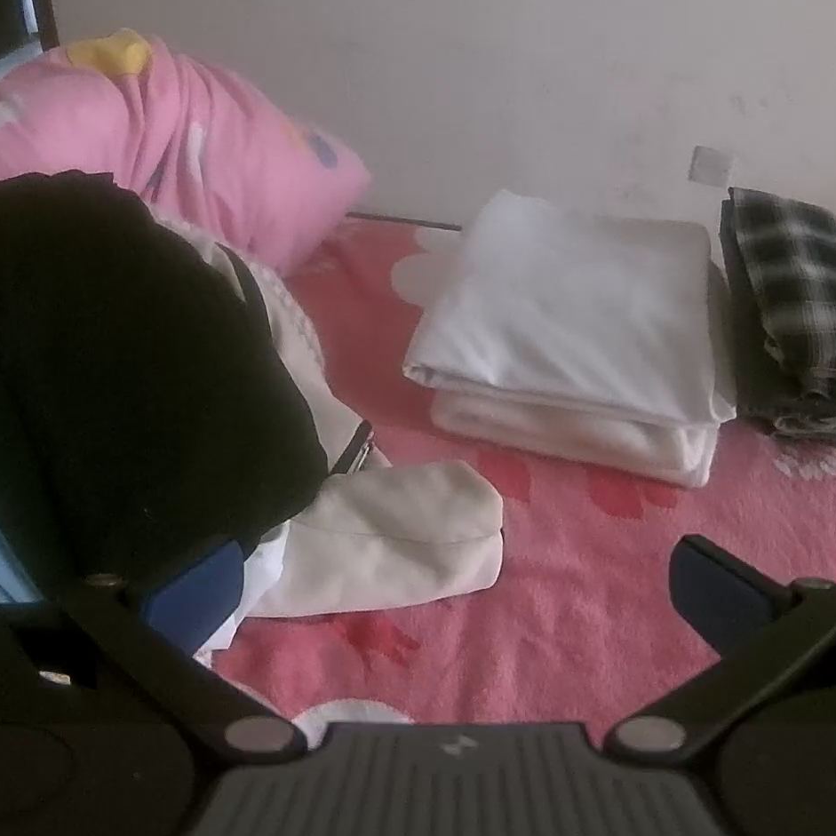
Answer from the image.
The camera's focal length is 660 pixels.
Operator: is the white garment near (x=571, y=334) less than 52 centimetres across
Robot: yes
Operator: Which lateral direction should the white garment near (x=571, y=334) be displaced in so that it is horizontally centred in the frame, the camera remaining stationary?
Robot: left
